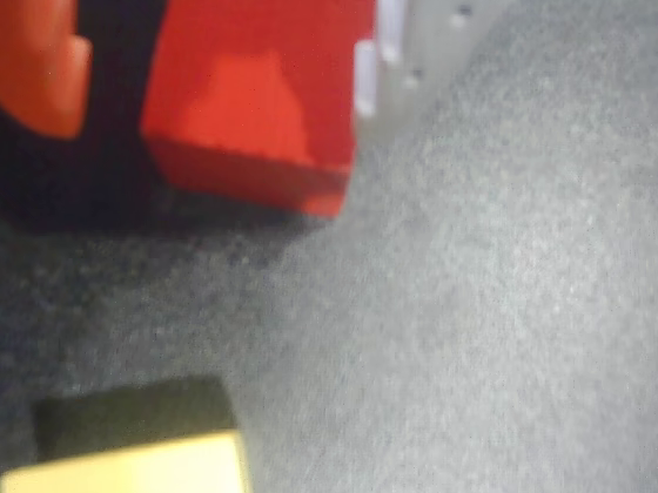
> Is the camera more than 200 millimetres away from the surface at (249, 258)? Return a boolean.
False
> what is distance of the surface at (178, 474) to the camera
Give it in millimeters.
76 millimetres.
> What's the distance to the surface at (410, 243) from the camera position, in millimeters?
91 millimetres.
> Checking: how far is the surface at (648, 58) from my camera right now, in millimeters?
96 millimetres.
